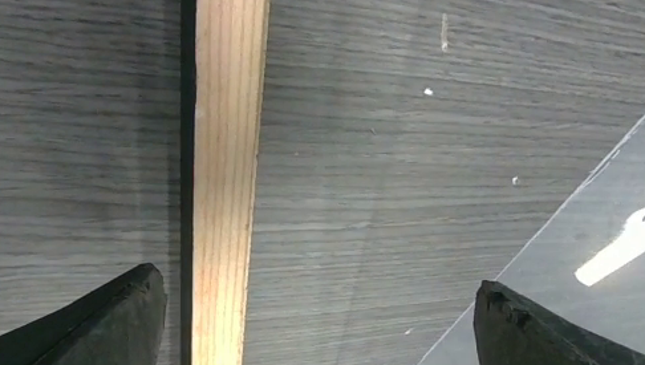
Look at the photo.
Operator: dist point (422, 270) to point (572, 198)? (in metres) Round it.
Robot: ~0.07 metres
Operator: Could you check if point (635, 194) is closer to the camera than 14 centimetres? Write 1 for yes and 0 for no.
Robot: 0
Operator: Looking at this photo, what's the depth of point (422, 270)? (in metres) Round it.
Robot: 0.21 metres from the camera.
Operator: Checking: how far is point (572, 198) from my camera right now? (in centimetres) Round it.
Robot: Estimated at 22 centimetres.
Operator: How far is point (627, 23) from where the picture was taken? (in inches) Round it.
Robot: Its depth is about 7 inches.
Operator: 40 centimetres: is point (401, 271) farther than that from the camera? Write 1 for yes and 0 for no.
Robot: 0
